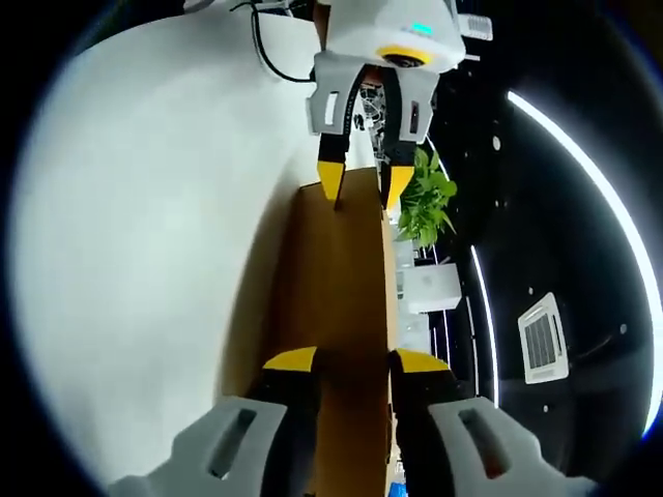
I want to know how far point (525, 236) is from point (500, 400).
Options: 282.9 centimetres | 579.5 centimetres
282.9 centimetres
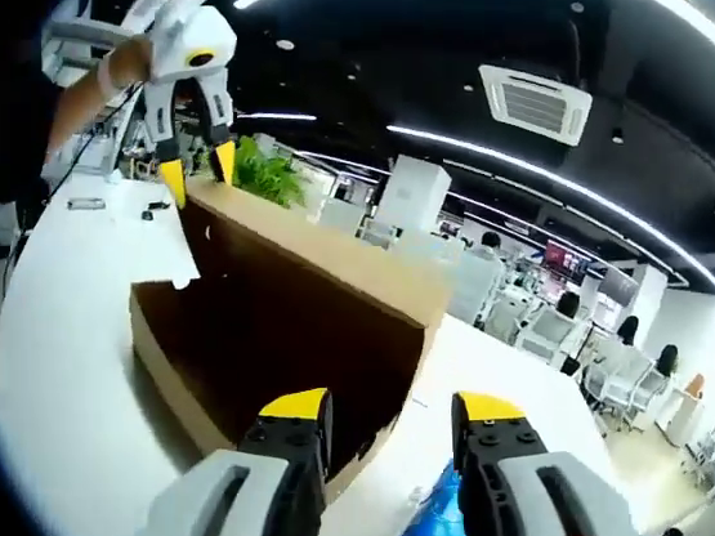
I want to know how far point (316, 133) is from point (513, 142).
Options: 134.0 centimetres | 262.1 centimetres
262.1 centimetres
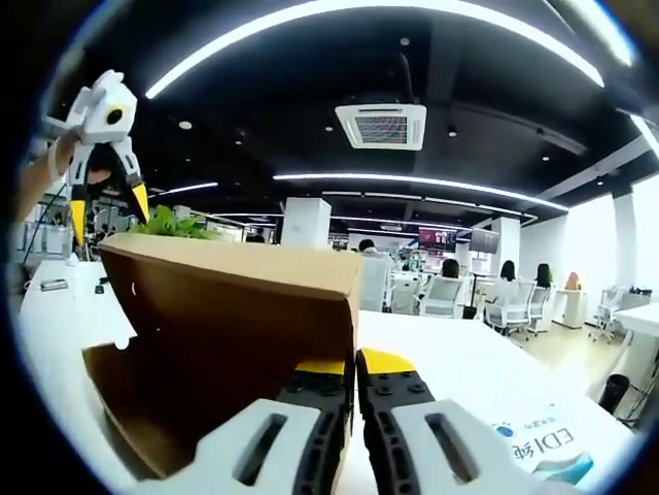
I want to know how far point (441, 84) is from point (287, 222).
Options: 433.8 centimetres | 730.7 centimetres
433.8 centimetres
